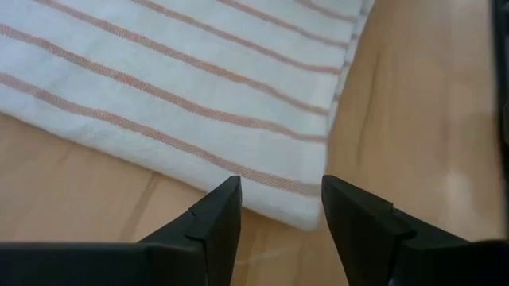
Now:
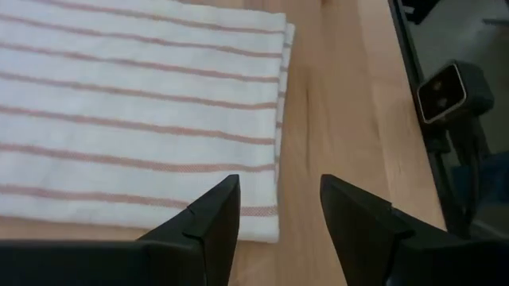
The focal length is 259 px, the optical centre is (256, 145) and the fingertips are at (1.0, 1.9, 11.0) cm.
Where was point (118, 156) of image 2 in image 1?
[143, 81]
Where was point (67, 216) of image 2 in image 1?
[70, 131]
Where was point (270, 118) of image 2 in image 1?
[329, 86]
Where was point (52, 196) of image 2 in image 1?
[57, 103]
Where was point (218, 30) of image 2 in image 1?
out of view
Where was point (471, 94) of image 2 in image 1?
out of view
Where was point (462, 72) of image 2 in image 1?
out of view
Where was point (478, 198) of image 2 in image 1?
out of view
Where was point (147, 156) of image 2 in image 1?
[177, 91]
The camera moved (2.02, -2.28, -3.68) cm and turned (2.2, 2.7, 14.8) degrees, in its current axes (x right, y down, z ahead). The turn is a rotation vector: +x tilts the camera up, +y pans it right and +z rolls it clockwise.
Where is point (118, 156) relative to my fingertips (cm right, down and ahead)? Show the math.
Match in image 1: (143, 81)
Lens distortion: small
Corrected for the turn = (143, 81) rotated by (-2.2, -2.7, -14.8) degrees = (117, 123)
Shift in y = 123 - 156 = -33 px
Pixels from centre = 123 - 145 = -22 px
Depth = (focal length · move down - pixels from centre · move ahead) / shift = (259 · (-2.28) - (-22) · (-3.68)) / (-33) = (-590.52 - 80.96) / (-33) = -671.48 / (-33) = 20.3 cm
Right of the camera = (x - centre x) · depth / focal length = (118 - 256) · 20.3 / 259 = -10.8 cm
Down from the camera = (y - centre y) · depth / focal length = (156 - 145) · 20.3 / 259 = 0.9 cm
From the fingertips = (right, down, depth) - fingertips = (-10.8, 0.9, 20.3) - (1.0, 1.9, 11.0) = (-11.8, -1.0, 9.3) cm
Would the fingertips close on that exact spot? no
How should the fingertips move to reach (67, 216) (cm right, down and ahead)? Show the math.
Match in image 1: (70, 131)
Lens distortion: small
Corrected for the turn = (70, 131) rotated by (-2.2, -2.7, -14.8) degrees = (55, 192)
Shift in y = 192 - 216 = -24 px
Pixels from centre = 192 - 145 = 47 px
Depth = (focal length · move down - pixels from centre · move ahead) / shift = (259 · (-2.28) - 47 · (-3.68)) / (-24) = (-590.52 - (-172.96)) / (-24) = -417.56 / (-24) = 17.4 cm
Right of the camera ≈ -12.9 cm
Down from the camera ≈ 4.9 cm
From the fingertips = (right, down, depth) - fingertips = (-12.9, 4.9, 17.4) - (1.0, 1.9, 11.0) = (-13.9, 3.0, 6.4) cm
Would the fingertips close on that exact spot? no
